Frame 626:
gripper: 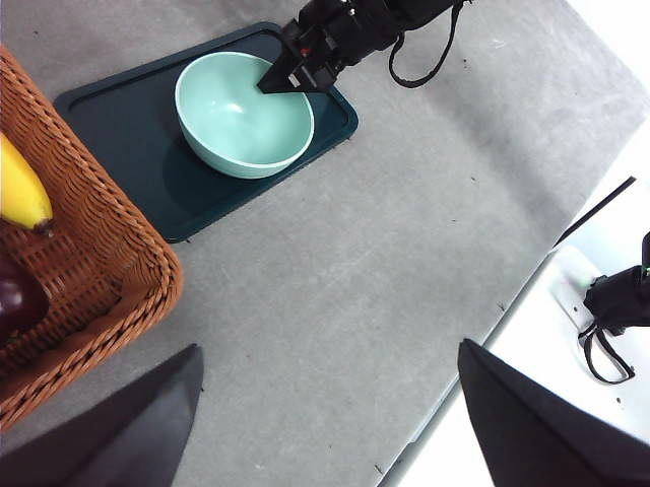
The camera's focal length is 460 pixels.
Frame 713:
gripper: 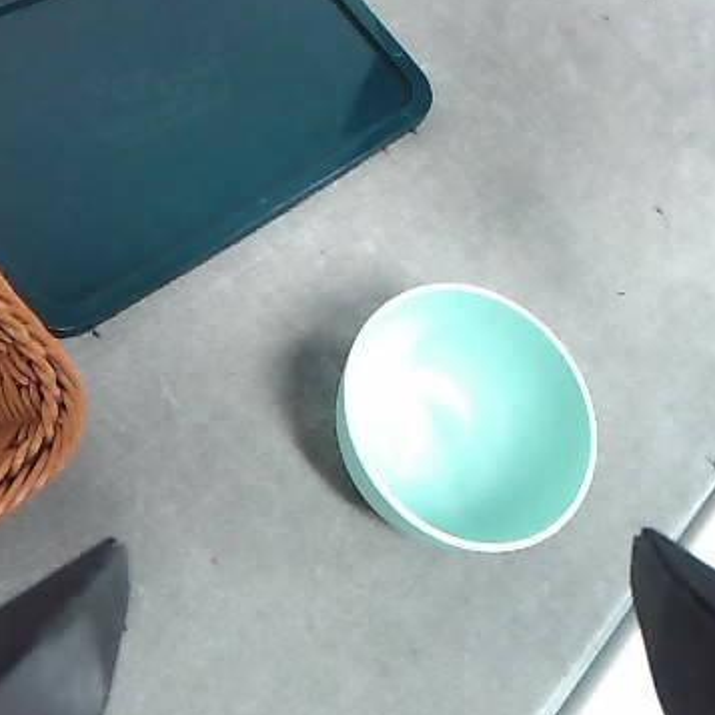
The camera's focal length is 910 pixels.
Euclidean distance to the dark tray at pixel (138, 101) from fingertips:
37.7 cm
